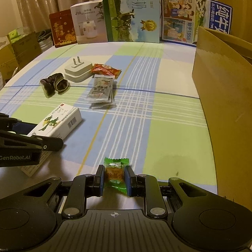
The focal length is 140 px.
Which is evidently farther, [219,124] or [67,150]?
[67,150]

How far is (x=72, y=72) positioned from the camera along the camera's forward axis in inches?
12.02

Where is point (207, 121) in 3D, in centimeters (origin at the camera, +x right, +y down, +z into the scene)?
(13.3, -0.8, 21.3)

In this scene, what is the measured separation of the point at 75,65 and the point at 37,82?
13.5 cm

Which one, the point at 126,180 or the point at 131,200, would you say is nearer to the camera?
the point at 126,180

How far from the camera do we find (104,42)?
20.52 inches

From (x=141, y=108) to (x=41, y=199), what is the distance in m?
0.214

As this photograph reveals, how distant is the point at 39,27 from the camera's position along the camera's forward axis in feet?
4.162

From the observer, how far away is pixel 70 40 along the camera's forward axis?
53.8cm

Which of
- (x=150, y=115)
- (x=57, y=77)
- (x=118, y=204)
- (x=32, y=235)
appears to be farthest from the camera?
(x=57, y=77)

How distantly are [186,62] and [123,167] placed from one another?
14.69 inches

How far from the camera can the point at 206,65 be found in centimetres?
21.1

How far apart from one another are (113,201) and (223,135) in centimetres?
15.2

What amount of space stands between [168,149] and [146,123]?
0.180ft

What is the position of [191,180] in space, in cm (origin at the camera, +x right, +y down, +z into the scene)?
(8.1, 6.5, 15.8)

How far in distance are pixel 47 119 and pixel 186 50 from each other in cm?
49.2

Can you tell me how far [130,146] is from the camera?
0.645 feet

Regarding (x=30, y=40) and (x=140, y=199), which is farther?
(x=30, y=40)

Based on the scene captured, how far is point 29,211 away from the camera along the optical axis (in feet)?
0.148

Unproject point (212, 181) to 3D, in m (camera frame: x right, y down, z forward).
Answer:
(0.112, 0.068, 0.153)

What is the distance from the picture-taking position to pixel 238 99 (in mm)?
118

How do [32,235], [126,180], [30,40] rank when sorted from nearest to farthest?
1. [32,235]
2. [126,180]
3. [30,40]

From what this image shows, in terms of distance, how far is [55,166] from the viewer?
6.97 inches
